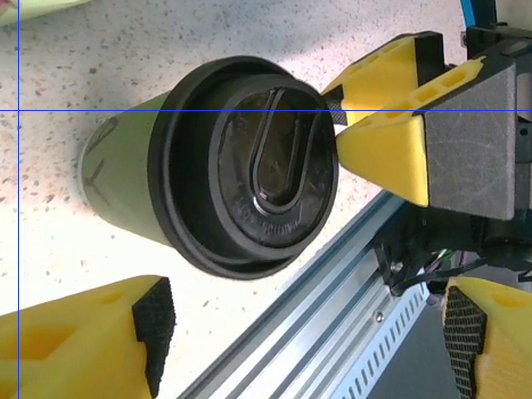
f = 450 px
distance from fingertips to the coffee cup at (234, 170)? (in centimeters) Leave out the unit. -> 7
